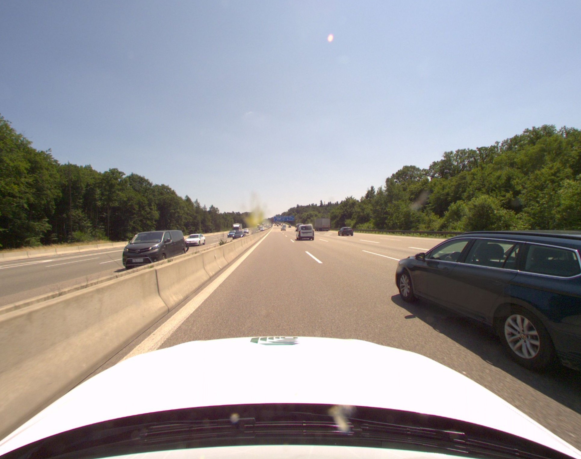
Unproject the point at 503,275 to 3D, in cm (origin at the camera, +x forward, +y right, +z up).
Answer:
(361, 247, -53)

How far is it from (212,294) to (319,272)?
4313 millimetres

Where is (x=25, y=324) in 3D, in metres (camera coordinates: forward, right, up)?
(2.43, -2.36, -0.84)

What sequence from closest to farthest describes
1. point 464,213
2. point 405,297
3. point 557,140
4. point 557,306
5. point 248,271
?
1. point 557,306
2. point 405,297
3. point 248,271
4. point 464,213
5. point 557,140

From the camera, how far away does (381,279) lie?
843cm

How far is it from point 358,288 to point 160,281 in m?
4.53

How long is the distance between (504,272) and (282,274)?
6640 mm

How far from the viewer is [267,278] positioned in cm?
869

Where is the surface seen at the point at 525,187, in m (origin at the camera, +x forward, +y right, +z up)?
(46.57, 35.08, 6.22)

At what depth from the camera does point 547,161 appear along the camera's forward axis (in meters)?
48.1

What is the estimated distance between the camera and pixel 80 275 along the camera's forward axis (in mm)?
12861

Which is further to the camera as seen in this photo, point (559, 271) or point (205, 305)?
point (205, 305)

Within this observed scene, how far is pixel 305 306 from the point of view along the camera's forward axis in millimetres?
5698

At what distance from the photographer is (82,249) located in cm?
3616

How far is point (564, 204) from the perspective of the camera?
85.5ft

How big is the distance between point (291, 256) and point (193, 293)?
892 centimetres

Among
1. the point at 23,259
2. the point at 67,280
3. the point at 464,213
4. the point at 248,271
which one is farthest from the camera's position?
the point at 464,213

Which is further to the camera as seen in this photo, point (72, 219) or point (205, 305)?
point (72, 219)

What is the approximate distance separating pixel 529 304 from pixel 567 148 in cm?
6508

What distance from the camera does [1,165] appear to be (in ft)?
176

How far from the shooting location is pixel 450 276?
4618 millimetres

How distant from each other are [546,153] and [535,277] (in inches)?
2506

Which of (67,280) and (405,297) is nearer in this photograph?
(405,297)
